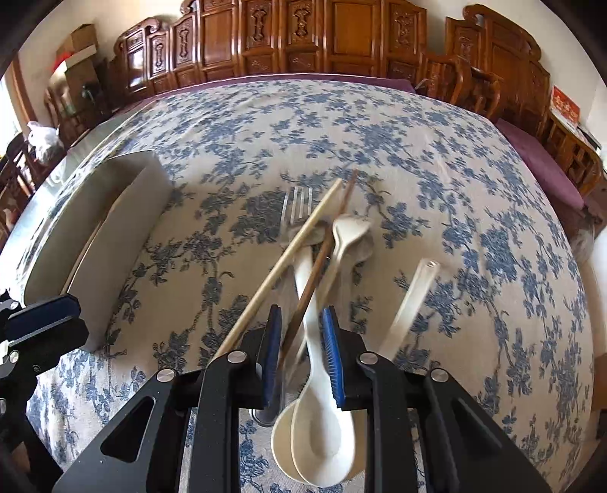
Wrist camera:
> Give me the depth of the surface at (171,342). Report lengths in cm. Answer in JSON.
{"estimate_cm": 14.1}
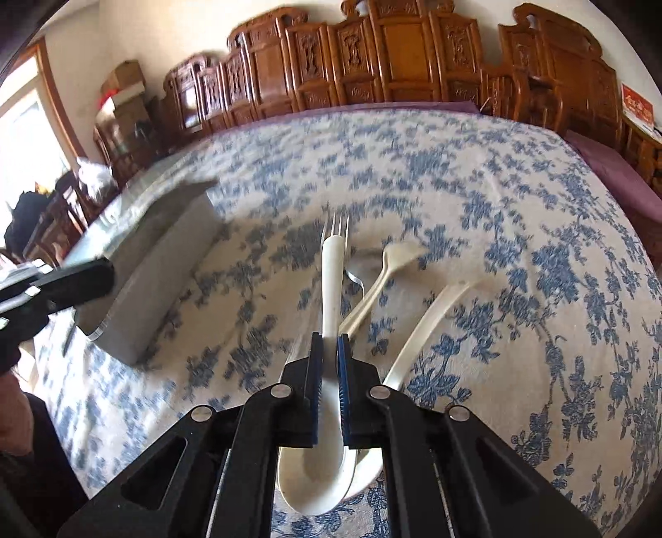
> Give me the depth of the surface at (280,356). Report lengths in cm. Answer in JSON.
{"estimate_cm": 16.4}
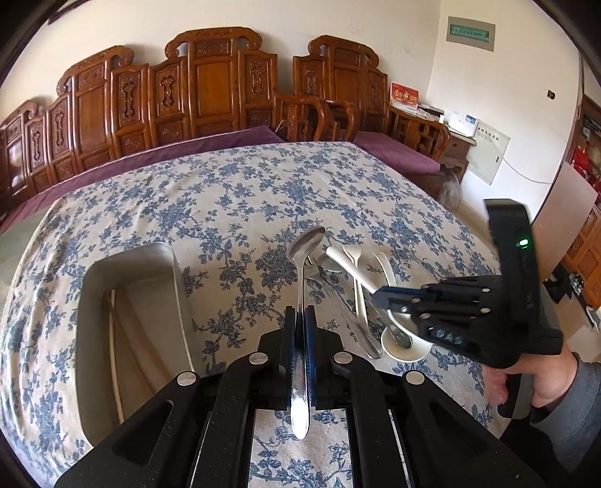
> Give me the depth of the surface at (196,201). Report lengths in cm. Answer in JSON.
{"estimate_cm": 38.0}
